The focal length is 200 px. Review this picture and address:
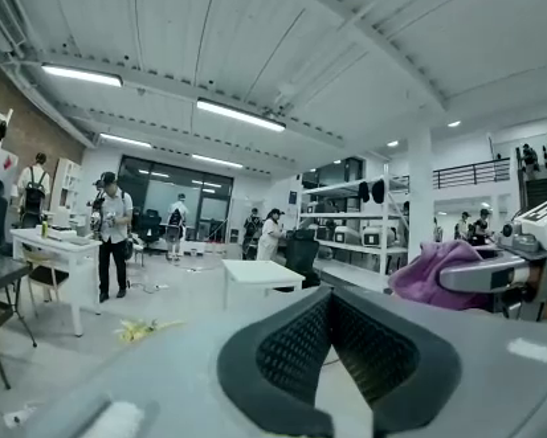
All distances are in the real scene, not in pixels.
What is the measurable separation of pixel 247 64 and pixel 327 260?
3.295 metres

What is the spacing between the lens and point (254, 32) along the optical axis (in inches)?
57.96

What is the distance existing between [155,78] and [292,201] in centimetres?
418.1

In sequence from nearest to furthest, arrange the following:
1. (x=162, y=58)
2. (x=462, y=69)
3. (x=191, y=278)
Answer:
(x=462, y=69) < (x=162, y=58) < (x=191, y=278)

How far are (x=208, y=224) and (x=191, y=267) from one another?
55.33 inches

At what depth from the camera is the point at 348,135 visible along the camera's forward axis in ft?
10.704

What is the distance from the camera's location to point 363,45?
1.147 metres

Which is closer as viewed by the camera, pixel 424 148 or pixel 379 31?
pixel 379 31

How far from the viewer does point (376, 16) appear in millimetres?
976

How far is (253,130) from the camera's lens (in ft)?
12.357

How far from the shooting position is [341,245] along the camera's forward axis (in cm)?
261.8

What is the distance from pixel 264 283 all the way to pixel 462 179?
28.010 feet

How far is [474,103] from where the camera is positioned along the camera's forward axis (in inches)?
50.83

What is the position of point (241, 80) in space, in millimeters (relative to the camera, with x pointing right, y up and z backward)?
(-490, 1747, -2251)

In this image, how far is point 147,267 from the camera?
4.142m

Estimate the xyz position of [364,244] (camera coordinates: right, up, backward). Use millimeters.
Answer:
(1155, -351, -2400)

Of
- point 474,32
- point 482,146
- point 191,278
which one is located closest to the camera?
point 474,32

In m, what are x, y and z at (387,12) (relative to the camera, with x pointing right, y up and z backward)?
(0.797, 1.635, -0.902)

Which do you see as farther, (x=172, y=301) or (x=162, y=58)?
(x=172, y=301)

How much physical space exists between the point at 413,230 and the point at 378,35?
218.6 cm

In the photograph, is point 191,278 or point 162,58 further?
point 191,278

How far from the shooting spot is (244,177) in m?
5.589

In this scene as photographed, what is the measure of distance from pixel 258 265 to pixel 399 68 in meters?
2.515
